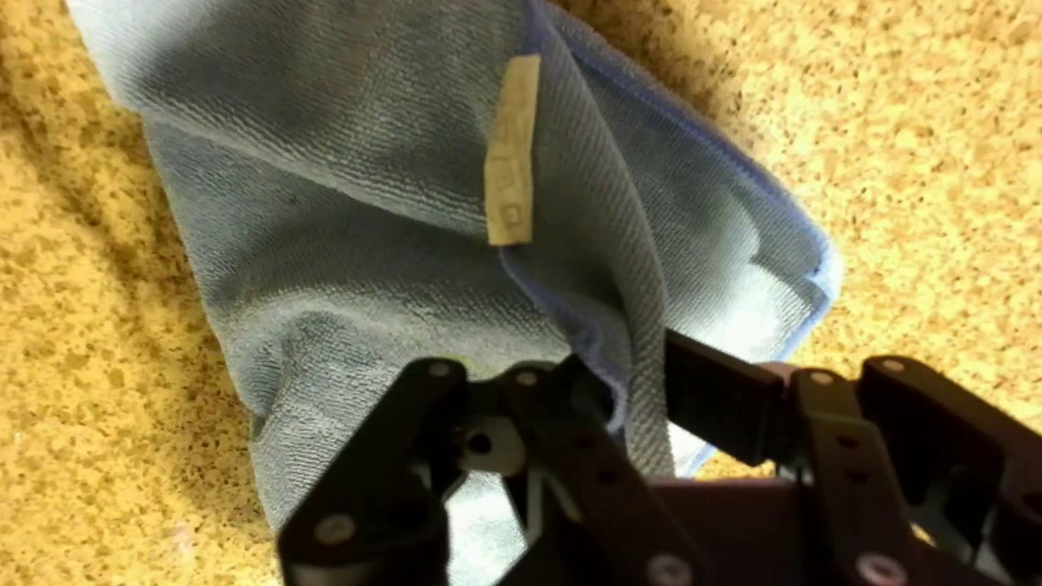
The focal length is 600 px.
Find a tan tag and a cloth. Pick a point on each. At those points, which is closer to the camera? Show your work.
Tan tag: at (508, 159), depth ≈ 16.0 cm
Cloth: at (313, 102), depth ≈ 19.6 cm
Depths: 16.0 < 19.6
Answer: tan tag
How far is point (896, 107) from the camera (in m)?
0.238
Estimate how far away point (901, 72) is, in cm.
23.5
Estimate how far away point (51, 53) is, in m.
0.235
